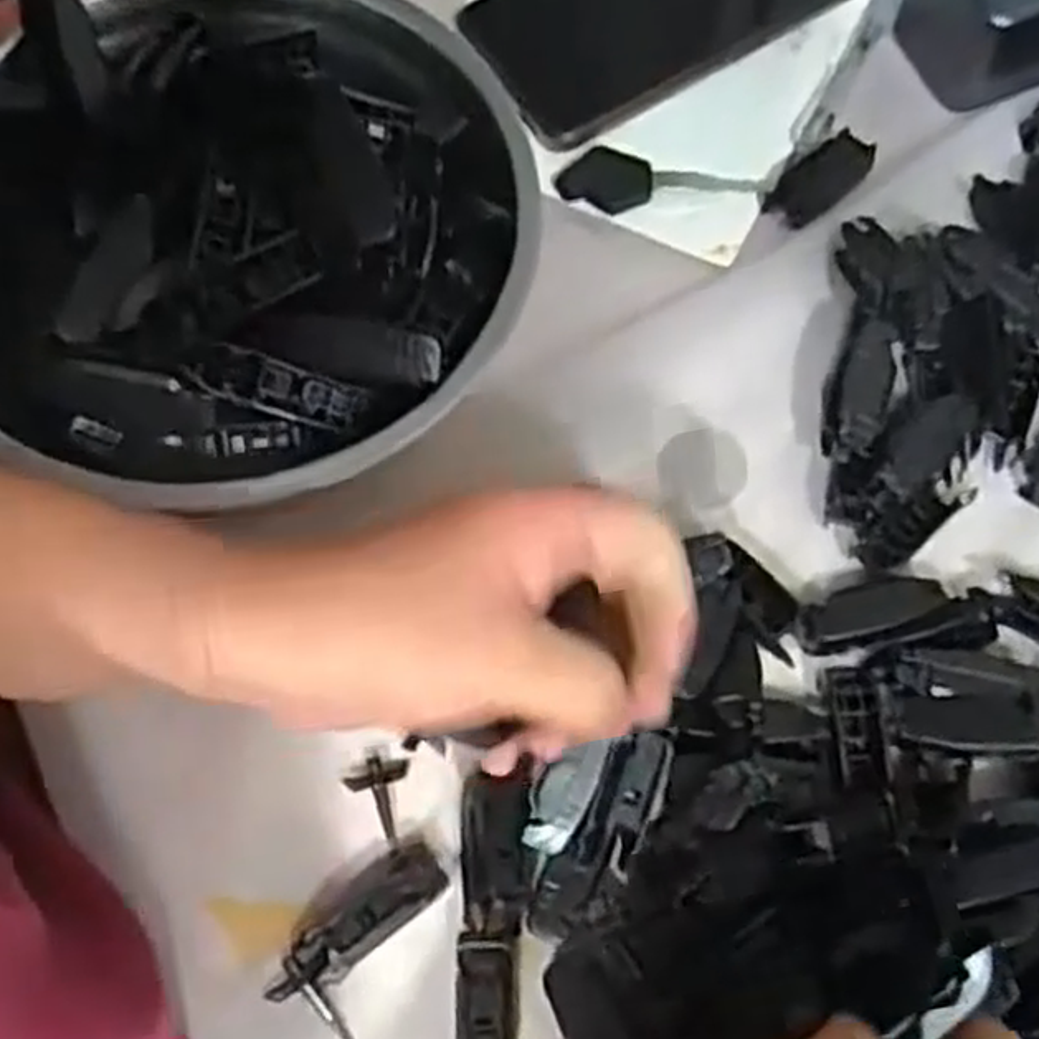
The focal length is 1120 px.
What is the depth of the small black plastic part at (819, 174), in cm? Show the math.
Endpoints: (779, 221), (872, 143)
Real size ≈ 4.7 cm
Size in the image = sqrt((872 - 779)^2 + (221 - 143)^2) = 121 px
Depth = focal length * real size / size in the image = 1120 * 4.7 / 121 = 43.5 cm
